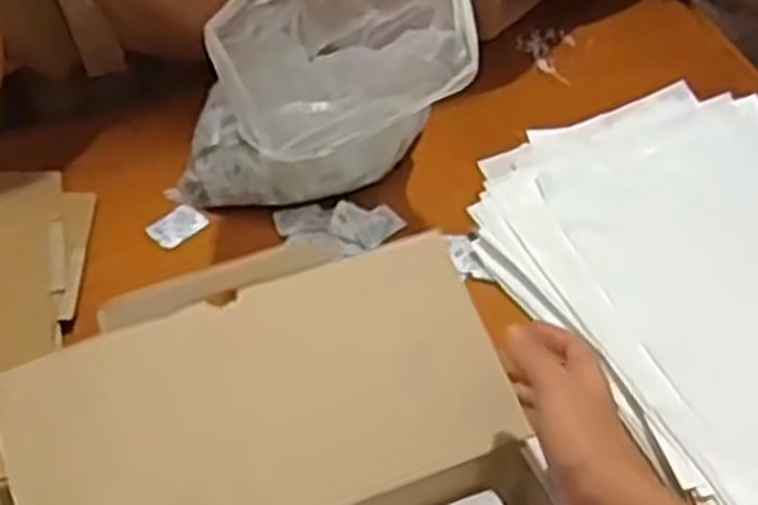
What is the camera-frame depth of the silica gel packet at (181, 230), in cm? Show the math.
Edge pixels: (154, 243), (201, 211)
True size parallel to the image plane ~ 4.4 cm
Size in pixels = sqrt((201 - 154)**2 + (243 - 211)**2) = 57 px
Focal length ~ 1000 px
Distance = focal length * true size / size in pixels = 1000 * 4.4 / 57 = 77.2 cm
